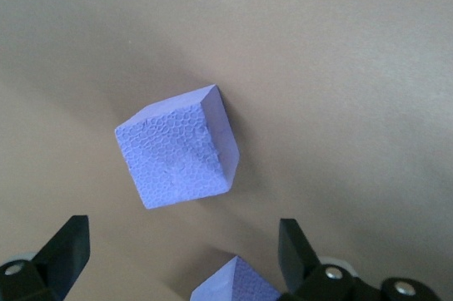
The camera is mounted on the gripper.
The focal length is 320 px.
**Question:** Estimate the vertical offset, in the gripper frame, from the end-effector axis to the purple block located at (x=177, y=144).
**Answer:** 1.6 in up.

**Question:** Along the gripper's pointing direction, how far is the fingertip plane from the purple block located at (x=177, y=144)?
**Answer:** About 1.3 in.

